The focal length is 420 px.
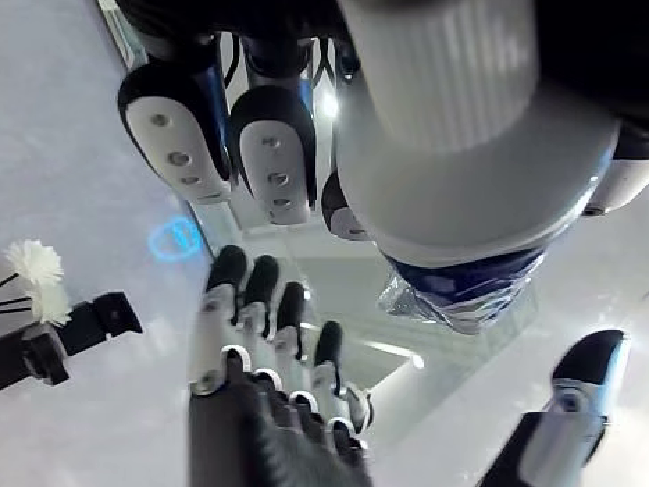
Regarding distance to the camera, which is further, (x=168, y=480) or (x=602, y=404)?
(x=168, y=480)

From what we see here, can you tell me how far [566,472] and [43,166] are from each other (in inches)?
19.42

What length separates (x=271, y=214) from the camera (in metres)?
0.13

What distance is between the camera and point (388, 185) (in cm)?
6.4

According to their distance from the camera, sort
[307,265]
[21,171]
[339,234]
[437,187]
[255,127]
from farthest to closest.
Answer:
1. [307,265]
2. [21,171]
3. [339,234]
4. [255,127]
5. [437,187]

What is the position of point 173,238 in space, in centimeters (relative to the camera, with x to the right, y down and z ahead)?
(-17.0, -0.7, 49.9)

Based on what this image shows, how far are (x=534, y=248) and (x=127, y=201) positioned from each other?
48.4cm

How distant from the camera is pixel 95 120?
1.517 ft

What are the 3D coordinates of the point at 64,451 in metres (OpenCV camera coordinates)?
(-0.250, 0.201, 0.442)

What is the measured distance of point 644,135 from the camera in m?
0.06

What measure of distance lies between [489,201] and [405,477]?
0.69m

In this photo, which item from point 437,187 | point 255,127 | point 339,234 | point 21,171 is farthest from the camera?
point 21,171

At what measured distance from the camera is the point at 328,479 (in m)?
0.13

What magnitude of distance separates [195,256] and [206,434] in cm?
40.3

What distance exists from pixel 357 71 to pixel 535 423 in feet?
0.47

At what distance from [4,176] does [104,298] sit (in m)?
0.15

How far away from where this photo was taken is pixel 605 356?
0.15 metres

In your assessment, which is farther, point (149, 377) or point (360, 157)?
point (149, 377)

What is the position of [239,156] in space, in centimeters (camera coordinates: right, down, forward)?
(-2.1, -2.2, 10.6)

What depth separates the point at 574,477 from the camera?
5.44 inches

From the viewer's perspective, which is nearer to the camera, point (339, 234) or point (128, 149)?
point (339, 234)

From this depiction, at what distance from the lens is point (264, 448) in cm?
11.8

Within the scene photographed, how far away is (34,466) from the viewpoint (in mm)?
429
